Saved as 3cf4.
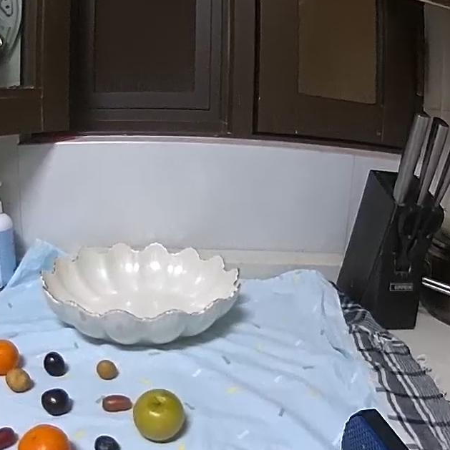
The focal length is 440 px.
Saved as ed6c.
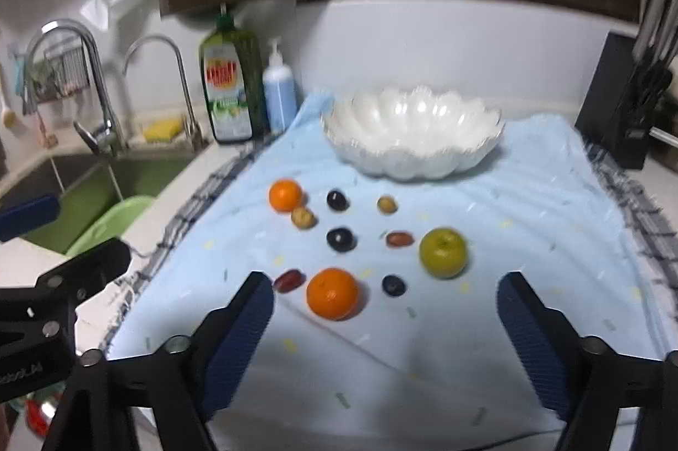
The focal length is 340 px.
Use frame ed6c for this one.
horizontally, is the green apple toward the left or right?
right
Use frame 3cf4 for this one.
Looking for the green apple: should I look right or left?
left
